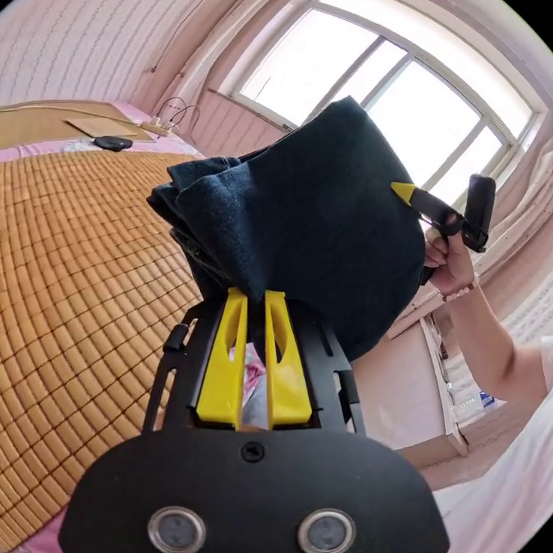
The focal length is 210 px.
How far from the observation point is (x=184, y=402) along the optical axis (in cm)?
5.8

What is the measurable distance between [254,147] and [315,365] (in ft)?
5.86

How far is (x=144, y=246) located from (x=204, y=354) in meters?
0.45

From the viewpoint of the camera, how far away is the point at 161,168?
71.0 centimetres

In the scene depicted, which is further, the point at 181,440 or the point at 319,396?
the point at 319,396

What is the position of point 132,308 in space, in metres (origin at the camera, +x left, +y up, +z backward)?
(0.255, -0.055, -0.317)

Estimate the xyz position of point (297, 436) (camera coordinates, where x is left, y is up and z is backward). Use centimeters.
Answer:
(-0.6, -4.4, -4.8)

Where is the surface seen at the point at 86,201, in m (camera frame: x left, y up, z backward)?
(0.485, 0.203, -0.386)

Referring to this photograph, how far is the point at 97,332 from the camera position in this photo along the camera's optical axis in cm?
24.8

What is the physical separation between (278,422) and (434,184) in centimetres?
181.1

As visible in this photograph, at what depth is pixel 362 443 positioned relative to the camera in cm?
4.5

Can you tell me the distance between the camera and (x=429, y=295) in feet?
3.77

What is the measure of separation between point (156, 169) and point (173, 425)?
0.90m

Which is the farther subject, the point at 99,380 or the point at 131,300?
the point at 131,300

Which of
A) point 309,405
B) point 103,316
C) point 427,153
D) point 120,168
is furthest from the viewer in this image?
point 427,153

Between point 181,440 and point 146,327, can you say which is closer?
point 181,440

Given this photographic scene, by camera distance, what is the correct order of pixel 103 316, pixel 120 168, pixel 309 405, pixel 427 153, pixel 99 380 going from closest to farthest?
1. pixel 309 405
2. pixel 99 380
3. pixel 103 316
4. pixel 120 168
5. pixel 427 153

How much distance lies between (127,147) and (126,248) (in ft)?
2.13

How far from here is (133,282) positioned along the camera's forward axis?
0.35 m

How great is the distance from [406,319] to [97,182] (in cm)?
172.1

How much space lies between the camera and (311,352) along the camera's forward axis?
8.2 centimetres

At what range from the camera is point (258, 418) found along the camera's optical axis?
31.9cm

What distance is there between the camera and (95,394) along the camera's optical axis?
0.19 meters
